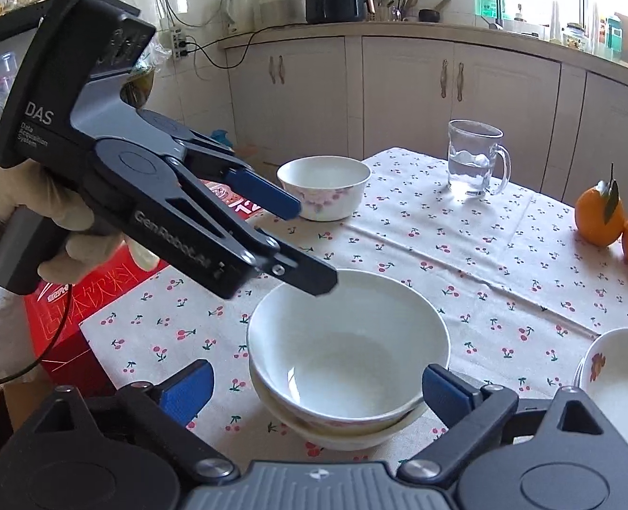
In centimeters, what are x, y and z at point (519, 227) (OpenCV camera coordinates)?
(26.5, -4.1, 39.9)

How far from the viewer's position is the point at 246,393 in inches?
9.11

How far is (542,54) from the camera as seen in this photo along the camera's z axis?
77.1 centimetres

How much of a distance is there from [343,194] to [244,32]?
1690 millimetres

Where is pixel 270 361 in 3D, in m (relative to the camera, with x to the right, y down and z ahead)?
(-0.024, 0.057, 0.184)

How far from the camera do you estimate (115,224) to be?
0.120 m

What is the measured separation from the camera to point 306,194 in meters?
0.375

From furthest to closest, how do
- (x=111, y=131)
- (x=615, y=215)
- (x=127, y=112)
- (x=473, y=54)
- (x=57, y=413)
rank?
(x=473, y=54) > (x=615, y=215) > (x=127, y=112) > (x=111, y=131) > (x=57, y=413)

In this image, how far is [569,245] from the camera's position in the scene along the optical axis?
367 mm

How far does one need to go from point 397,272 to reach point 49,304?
1.399ft

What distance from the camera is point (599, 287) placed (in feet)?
0.979

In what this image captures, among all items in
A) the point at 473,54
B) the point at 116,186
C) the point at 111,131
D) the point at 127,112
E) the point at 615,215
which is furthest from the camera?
the point at 473,54

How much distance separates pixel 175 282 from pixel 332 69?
1.303m

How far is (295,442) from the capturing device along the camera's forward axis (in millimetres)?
199

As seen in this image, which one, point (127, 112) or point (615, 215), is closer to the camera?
point (127, 112)

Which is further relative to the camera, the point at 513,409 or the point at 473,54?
the point at 473,54

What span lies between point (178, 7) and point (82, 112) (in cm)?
176.5

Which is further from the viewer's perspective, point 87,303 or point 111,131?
point 87,303

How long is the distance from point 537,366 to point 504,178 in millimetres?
278

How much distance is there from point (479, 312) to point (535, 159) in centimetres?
99.9

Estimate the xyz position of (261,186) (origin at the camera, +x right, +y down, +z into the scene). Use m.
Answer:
(-0.035, -0.045, 0.228)

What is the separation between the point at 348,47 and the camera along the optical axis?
1.229 metres

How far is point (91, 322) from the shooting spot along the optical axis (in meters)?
0.292
